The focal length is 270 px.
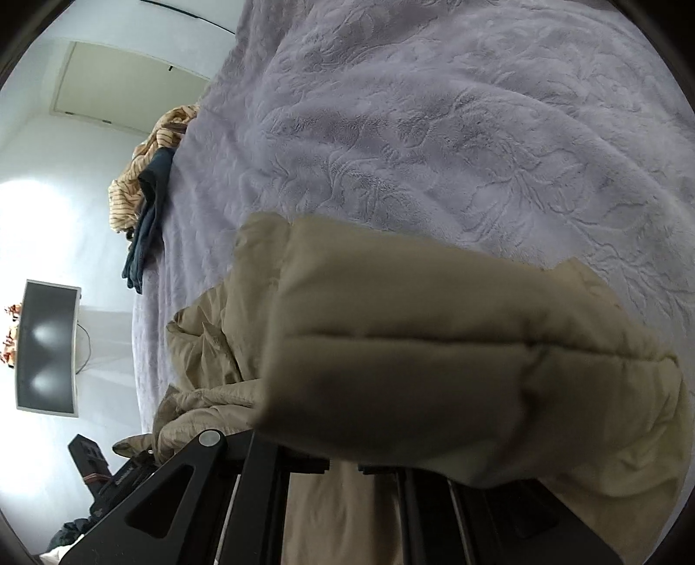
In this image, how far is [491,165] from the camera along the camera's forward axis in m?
0.139

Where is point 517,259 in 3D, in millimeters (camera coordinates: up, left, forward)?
(21, -100, 127)

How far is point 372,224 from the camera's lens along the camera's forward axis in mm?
196

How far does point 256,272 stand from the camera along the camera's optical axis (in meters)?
0.171

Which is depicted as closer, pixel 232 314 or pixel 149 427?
pixel 232 314

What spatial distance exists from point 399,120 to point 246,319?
0.645ft

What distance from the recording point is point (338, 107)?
0.719 feet

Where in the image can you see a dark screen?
(46, 348)

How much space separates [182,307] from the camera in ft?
1.390

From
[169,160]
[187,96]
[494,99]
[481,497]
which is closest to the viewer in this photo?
[481,497]

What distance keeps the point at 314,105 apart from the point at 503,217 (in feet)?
0.740

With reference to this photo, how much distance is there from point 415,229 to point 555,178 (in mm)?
103

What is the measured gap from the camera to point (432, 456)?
0.190 ft

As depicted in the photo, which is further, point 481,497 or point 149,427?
point 149,427

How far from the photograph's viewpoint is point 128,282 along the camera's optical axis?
68.7 cm

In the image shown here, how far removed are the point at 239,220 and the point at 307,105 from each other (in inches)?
6.88

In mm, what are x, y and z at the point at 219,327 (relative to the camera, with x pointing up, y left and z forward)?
(-28, 110, 228)

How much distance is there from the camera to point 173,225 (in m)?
0.528
